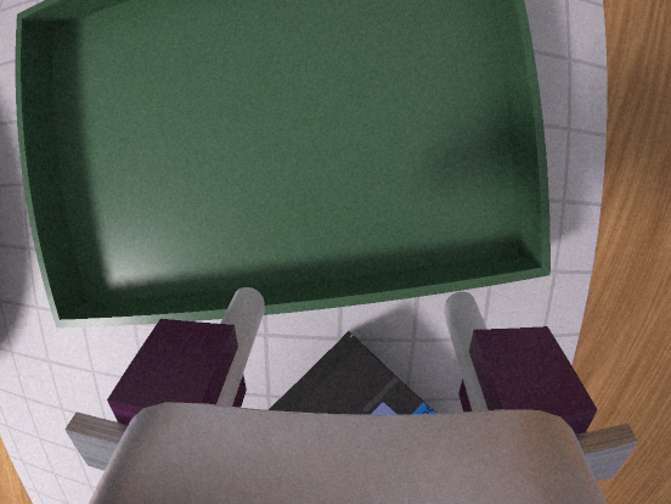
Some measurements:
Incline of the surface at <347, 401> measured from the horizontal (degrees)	16 degrees
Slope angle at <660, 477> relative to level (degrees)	0 degrees
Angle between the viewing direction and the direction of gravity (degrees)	13 degrees
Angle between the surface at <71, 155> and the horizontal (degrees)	0 degrees
